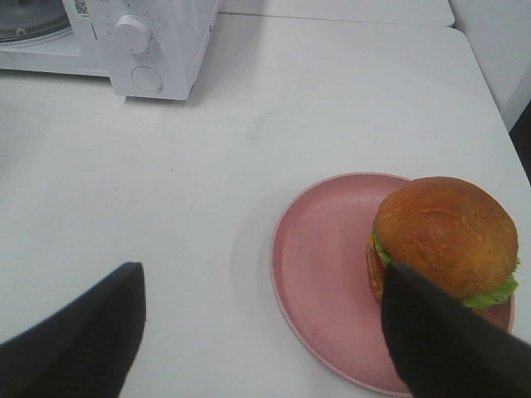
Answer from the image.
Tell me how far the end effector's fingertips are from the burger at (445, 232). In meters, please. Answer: Close to 0.221 m.
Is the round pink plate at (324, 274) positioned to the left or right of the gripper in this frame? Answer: From what I can see, right.
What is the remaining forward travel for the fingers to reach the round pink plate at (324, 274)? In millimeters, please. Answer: 222 mm or so.
